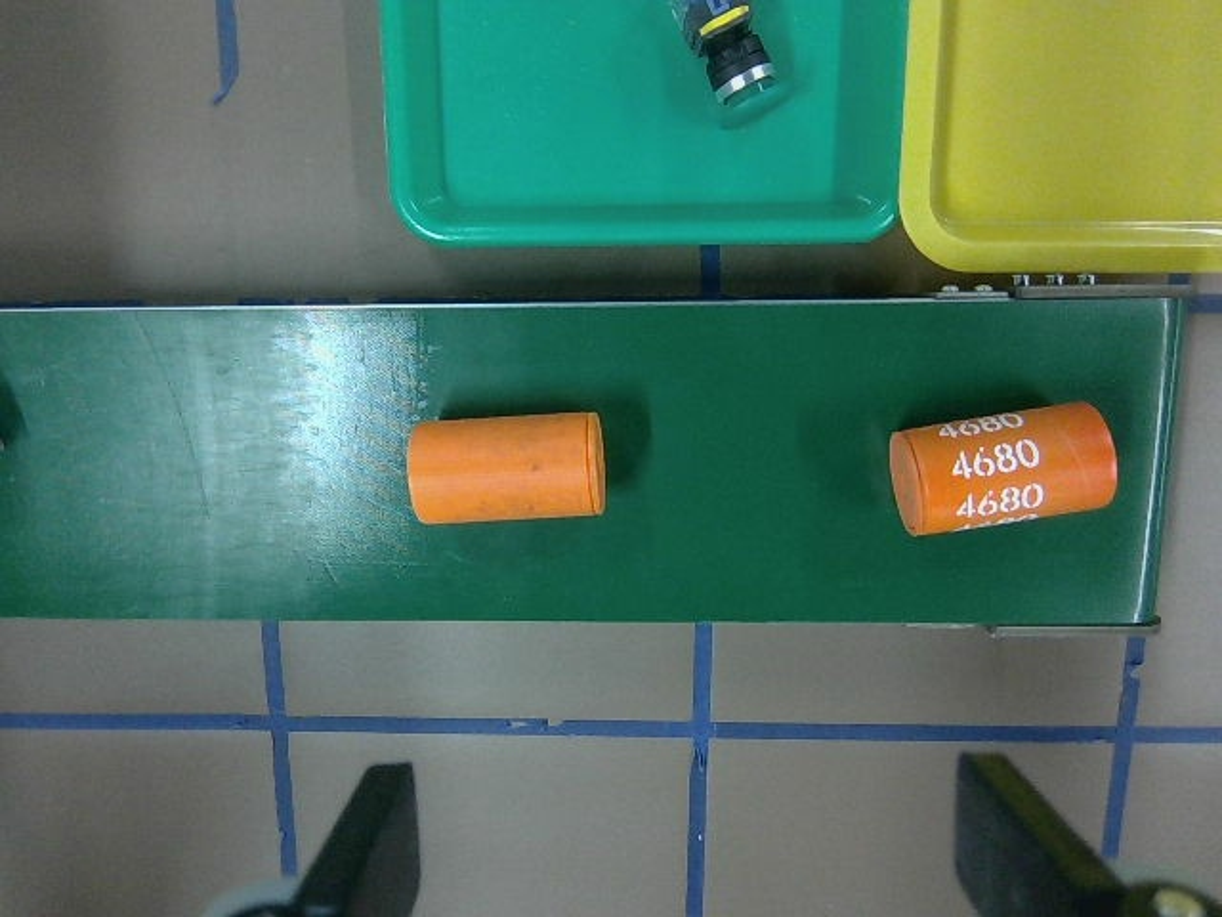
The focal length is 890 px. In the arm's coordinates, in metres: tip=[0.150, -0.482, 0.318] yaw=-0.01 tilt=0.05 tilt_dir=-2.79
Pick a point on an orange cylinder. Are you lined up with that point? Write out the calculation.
Orange cylinder: pixel (1041, 463)
Going straight down, the gripper lands at: (665, 512)
Gap right in the image ≈ 0.157 m
Gap up in the image ≈ 0.025 m
Image right, in the arm's axes = (cos(yaw), sin(yaw)) = (cos(-0.01), sin(-0.01)) = (1.000, -0.010)
Image up, in the arm's axes = (-sin(yaw), cos(yaw)) = (0.010, 1.000)
Move = gap right × image right + gap up × image up = 0.157 × (1.000, -0.010) + 0.025 × (0.010, 1.000) = (0.157, 0.023) m
New position = tip + move = (0.150, -0.482) + (0.157, 0.023) = (0.307, -0.459) m
Length of the move = √(0.157² + 0.023²) = 0.159 m
Lined up (within 0.02 m)? 0.159 ≥ 0.02, so no
